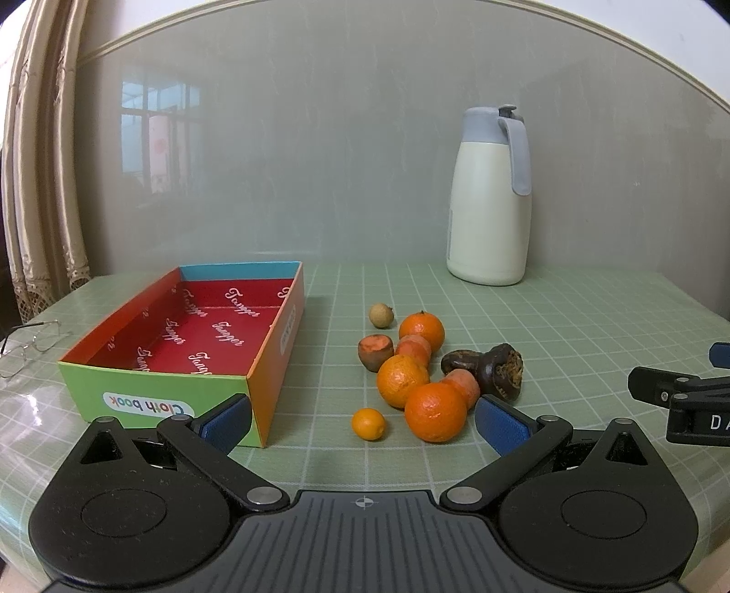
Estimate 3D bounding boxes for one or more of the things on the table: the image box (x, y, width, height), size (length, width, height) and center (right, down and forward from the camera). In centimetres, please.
- orange fruit: [405, 382, 62, 60]; [3.9, 2.2, 3.7]; [4.6, 8.0, 20.9] cm
- orange fruit: [351, 408, 35, 33]; [2.1, 1.5, 1.8]; [0.2, 8.7, 21.6] cm

